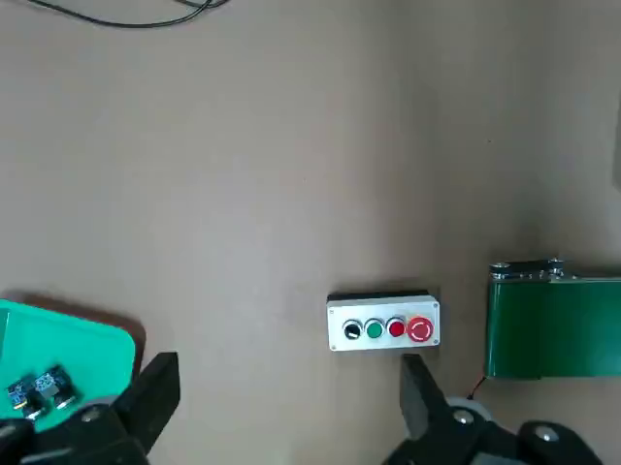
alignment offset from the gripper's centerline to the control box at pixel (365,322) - right: 8 cm and down: 13 cm
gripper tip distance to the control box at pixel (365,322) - 43 cm
